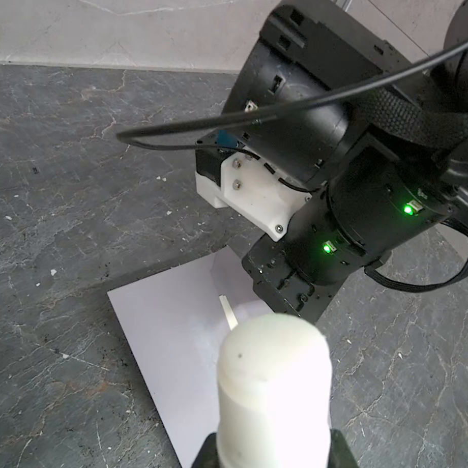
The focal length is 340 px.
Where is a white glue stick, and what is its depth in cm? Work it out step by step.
Location: (263, 347)
Opposite edges: (217, 447), (328, 448)
Span in pixels = sqrt((328 - 217)**2 + (448 - 447)**2) = 111 px
Physical span ~ 2.3 cm
Depth = focal length * physical span / span in pixels = 340 * 2.3 / 111 = 7.0 cm
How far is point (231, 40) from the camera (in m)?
0.643
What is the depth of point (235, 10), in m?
0.604
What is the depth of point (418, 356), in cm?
46.0
